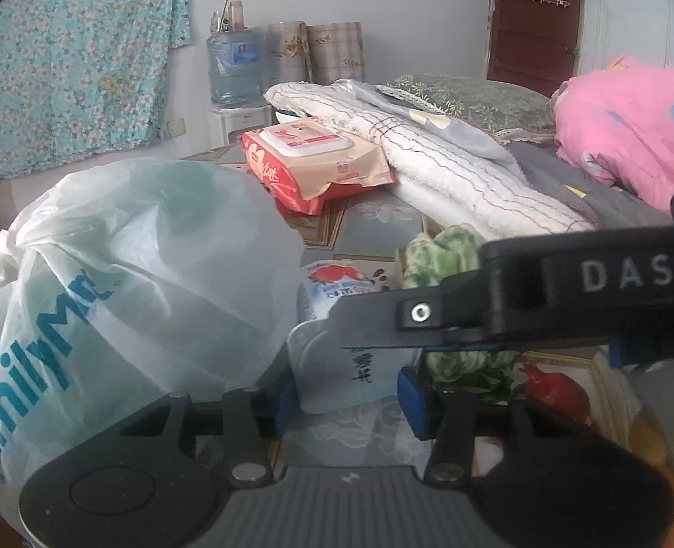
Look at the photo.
Let me know the depth of the worktop near x=381, y=214. (Unit: cm) No need to be exact.
About 31cm.
which is nearer, the white tissue pack near x=346, y=375 or the surface at x=125, y=444
The closer one is the surface at x=125, y=444.
If you stretched a string from the surface at x=485, y=180 straight to the white tissue pack near x=346, y=375, how long would it be, in cm? No need to be exact.
It comes to 21cm.
how far apart the worktop near x=381, y=214 and the plastic bag near x=130, y=276
(Unit: cm) No need to be exact.
Approximately 24cm.
I want to know how far the surface at x=380, y=29 is from the camera. (Unit: cm) No need to be exact.
The depth is 164cm.
What distance separates the plastic bag near x=130, y=276 from the camera, in cm? No need to be exact.
11cm or so.
What's the z-distance of the surface at x=228, y=458 from the camera, in cm? No need to be exact.
About 6cm.
